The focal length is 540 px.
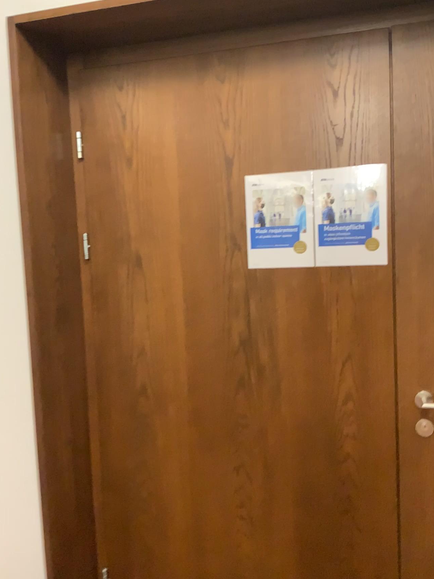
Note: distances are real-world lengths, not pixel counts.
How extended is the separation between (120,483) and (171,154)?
1168 millimetres

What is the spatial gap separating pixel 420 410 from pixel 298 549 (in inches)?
24.5

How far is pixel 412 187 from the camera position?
5.14ft

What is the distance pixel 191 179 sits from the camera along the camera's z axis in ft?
5.71

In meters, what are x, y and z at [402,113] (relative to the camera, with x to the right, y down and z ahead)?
(0.54, -0.51, 1.55)

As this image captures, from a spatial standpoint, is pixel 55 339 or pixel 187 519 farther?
pixel 187 519

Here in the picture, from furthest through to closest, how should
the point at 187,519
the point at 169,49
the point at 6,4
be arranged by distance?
1. the point at 187,519
2. the point at 169,49
3. the point at 6,4

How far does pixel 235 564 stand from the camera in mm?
1858

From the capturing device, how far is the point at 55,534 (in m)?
1.79

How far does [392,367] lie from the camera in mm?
1655

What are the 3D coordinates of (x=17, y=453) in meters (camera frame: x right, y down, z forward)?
(-0.64, 0.53, 1.75)

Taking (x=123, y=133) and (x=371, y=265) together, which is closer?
(x=371, y=265)

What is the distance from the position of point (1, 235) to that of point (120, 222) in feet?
1.29

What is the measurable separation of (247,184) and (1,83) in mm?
809

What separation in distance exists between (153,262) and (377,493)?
1029mm

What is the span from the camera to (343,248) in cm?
165

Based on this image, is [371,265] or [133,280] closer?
[371,265]

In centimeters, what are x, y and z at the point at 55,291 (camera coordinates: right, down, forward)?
(-54, 0, 179)

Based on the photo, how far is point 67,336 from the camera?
182 centimetres

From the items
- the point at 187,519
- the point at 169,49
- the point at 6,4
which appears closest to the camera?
the point at 6,4

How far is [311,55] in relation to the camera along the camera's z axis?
1.62m

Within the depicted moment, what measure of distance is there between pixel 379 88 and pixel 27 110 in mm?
1070

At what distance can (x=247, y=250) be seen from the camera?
1.74 m
